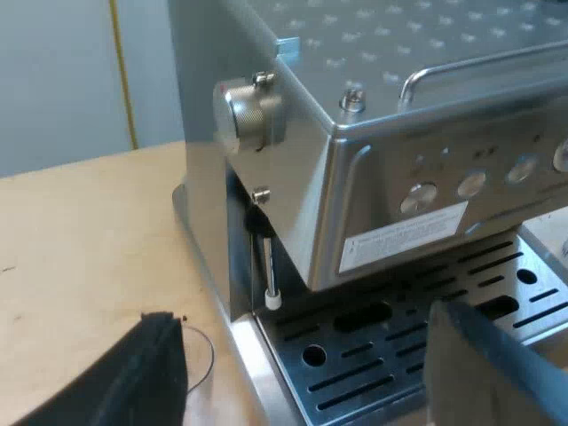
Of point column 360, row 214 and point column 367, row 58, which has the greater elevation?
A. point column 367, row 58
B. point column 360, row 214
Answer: A. point column 367, row 58
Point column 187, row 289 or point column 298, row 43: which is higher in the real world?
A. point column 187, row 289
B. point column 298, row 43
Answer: B. point column 298, row 43
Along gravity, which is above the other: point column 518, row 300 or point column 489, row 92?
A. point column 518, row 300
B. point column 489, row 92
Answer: B. point column 489, row 92
